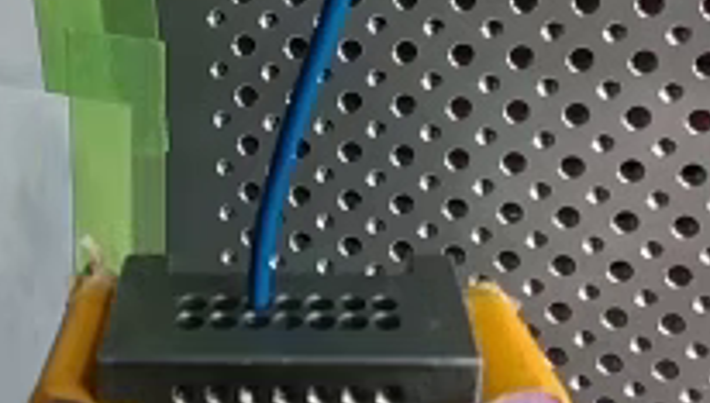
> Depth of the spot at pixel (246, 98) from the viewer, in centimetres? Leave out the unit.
39.5
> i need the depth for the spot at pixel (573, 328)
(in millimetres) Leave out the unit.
408
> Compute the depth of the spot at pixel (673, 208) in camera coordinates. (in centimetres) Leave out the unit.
38.0
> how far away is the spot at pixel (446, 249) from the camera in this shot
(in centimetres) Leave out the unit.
40.8
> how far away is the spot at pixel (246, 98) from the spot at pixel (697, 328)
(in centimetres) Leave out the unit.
18.9
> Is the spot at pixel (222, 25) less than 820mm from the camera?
yes
